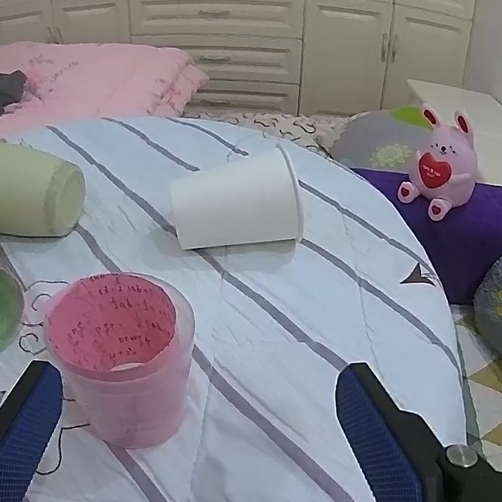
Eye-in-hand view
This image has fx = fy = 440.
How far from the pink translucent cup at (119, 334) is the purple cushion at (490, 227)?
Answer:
64.1 centimeters
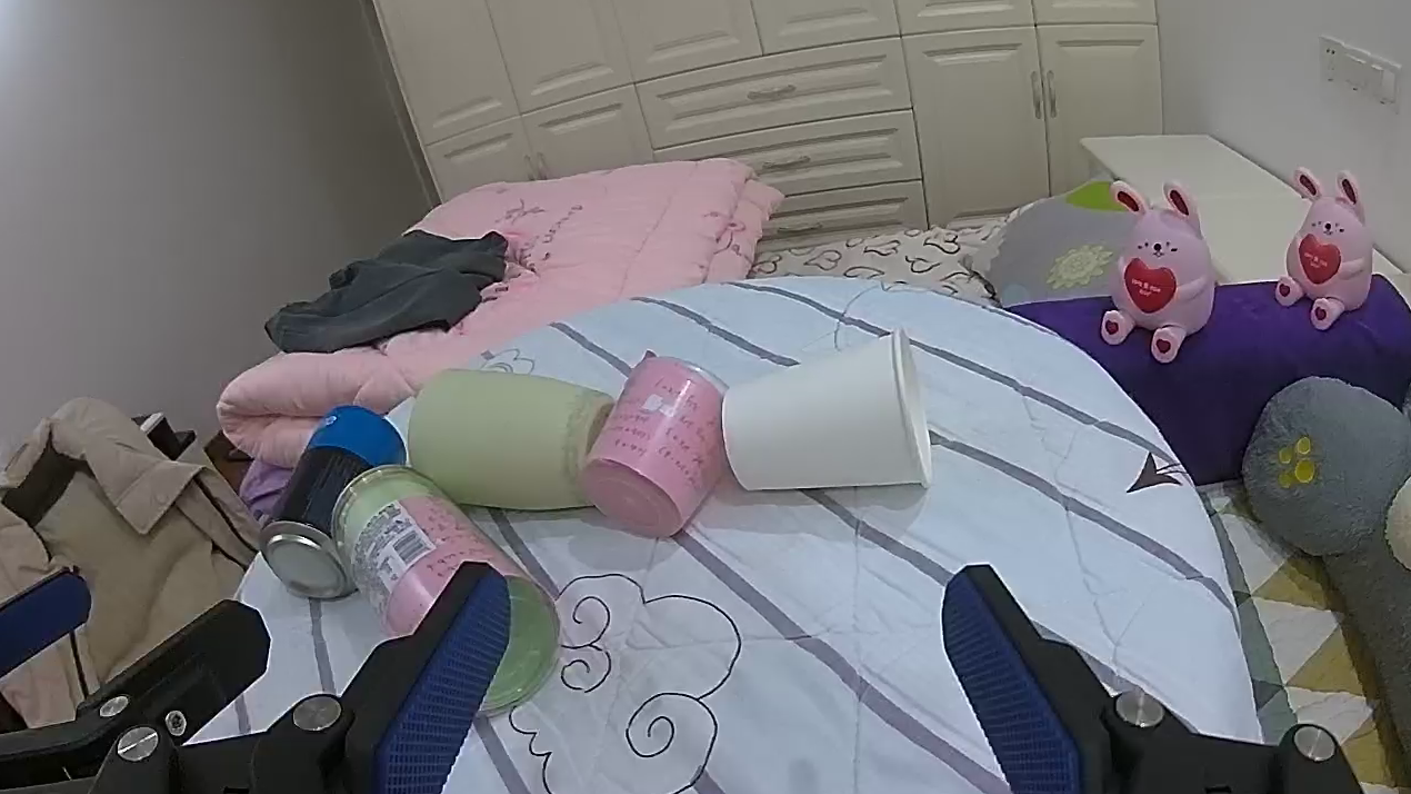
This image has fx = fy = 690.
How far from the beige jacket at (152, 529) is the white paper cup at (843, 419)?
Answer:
91.8 centimeters
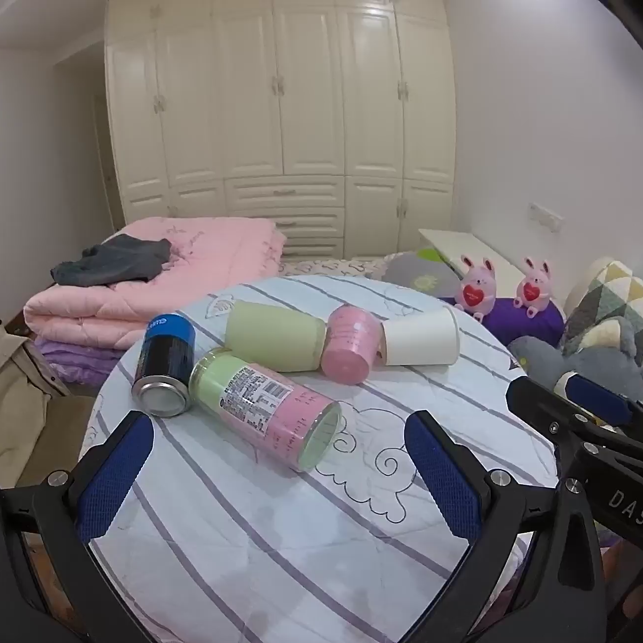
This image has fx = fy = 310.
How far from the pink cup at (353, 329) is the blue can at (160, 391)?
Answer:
21.1 centimeters
